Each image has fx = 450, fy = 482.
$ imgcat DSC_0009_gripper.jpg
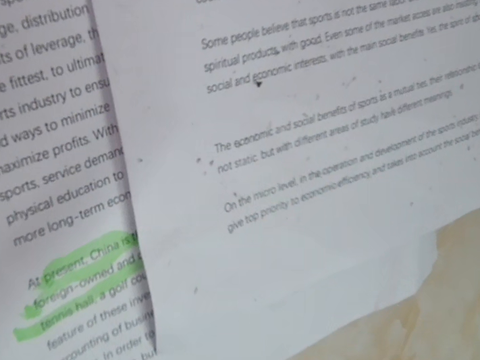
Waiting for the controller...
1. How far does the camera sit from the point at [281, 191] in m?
~0.171 m
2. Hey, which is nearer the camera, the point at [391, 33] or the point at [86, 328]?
the point at [86, 328]
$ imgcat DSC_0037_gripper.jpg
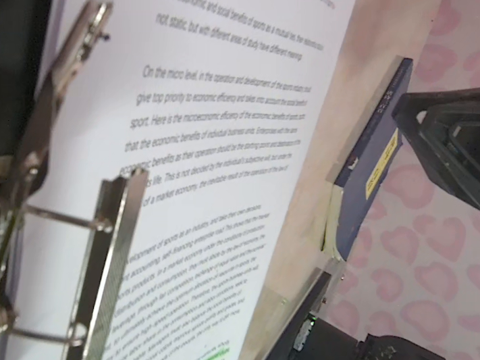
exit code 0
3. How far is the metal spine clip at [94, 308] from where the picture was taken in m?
~0.124 m
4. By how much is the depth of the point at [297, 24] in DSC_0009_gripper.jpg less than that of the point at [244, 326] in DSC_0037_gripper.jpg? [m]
0.156 m
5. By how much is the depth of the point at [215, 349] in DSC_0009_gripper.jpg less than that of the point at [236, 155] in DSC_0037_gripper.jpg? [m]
0.031 m
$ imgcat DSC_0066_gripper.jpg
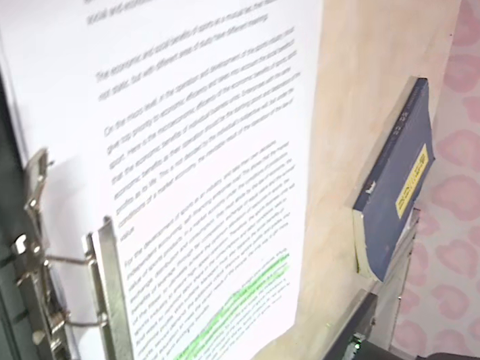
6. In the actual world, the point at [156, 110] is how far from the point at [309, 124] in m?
~0.151 m
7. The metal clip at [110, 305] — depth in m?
~0.170 m
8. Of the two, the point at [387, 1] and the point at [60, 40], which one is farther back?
the point at [387, 1]
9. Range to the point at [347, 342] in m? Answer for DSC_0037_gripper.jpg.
~0.561 m
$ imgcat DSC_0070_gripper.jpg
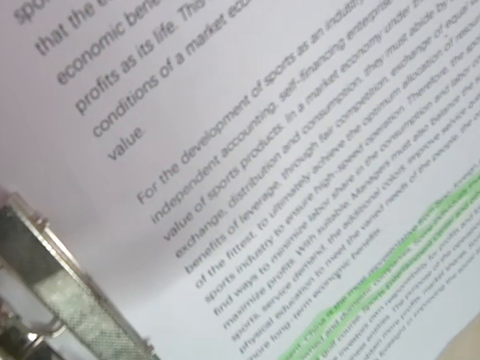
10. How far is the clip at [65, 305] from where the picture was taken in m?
~0.097 m
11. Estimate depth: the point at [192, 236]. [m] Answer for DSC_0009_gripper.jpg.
~0.149 m
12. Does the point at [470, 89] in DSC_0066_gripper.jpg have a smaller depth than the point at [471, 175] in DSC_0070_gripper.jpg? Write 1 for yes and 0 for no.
0
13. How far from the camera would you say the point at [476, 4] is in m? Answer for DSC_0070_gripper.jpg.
~0.156 m
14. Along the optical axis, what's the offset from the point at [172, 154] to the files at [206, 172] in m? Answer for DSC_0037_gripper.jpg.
~0.030 m
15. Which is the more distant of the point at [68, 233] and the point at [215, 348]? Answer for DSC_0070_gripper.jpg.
the point at [215, 348]
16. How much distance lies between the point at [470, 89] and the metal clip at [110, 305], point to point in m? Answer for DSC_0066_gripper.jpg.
~0.709 m
